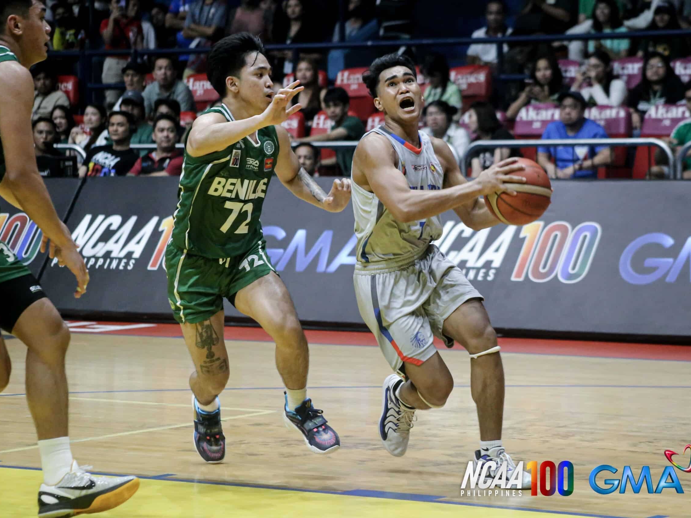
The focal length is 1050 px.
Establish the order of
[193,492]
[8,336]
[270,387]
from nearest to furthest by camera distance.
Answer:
[193,492]
[270,387]
[8,336]

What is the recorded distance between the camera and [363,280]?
5.41m

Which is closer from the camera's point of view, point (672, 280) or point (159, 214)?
point (672, 280)

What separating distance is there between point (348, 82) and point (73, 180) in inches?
147

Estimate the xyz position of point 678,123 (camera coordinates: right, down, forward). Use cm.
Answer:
(361, -147, 1138)

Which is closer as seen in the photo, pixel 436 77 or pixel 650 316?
pixel 650 316

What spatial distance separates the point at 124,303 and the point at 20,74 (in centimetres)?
780

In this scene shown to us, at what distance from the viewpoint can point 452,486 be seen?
15.5 feet

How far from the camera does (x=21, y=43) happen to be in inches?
166

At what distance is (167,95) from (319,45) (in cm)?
230

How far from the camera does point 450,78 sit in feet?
42.5

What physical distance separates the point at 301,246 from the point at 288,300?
568cm

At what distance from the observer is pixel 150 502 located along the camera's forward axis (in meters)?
4.45

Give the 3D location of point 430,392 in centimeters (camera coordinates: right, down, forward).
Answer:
(42, 66, 516)

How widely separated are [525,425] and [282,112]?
8.51ft

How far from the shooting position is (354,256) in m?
10.5

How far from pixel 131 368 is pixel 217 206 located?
11.9ft

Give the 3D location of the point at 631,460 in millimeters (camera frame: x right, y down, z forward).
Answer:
(1411, 994, 5181)

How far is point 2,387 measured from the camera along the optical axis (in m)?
4.31

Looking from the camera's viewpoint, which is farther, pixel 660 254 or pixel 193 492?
pixel 660 254

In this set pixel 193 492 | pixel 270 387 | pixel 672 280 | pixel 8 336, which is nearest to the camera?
pixel 193 492

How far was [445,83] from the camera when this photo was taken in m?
12.5

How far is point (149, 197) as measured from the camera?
38.6 feet
